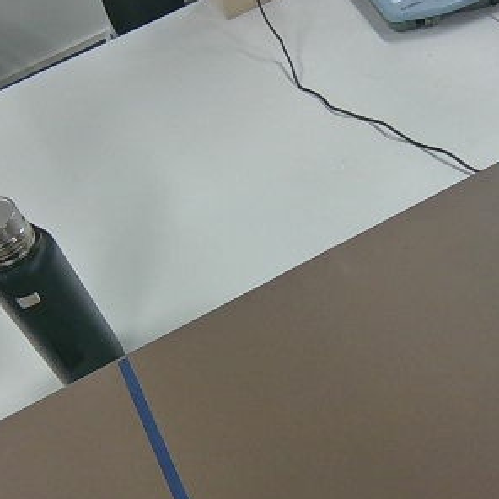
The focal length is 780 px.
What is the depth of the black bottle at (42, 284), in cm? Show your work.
Real size ≈ 6.5 cm
Opposite edges: (5, 309), (69, 266)
Size in pixels = √((69 − 5)² + (309 − 266)²) = 77 px
Distance = focal length × real size ÷ size in pixels = 780 × 6.5 ÷ 77 = 65.8 cm
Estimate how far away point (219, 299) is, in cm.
84.4
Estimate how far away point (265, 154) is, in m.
0.985
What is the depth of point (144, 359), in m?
0.680
